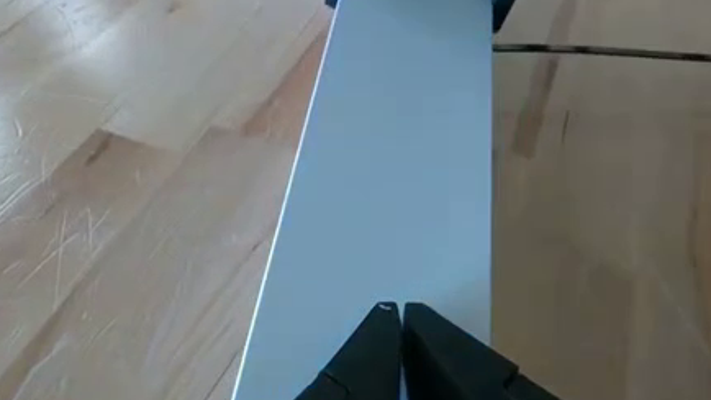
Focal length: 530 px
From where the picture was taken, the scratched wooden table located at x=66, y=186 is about twenty-one centimetres away.
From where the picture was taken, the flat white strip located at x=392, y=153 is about fourteen centimetres away.
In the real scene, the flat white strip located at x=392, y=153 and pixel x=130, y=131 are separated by fourteen centimetres, point to point.
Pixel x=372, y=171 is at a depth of fourteen centimetres.
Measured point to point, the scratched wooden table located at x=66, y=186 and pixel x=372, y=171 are fourteen centimetres apart.
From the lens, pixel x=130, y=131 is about twenty-three centimetres away.
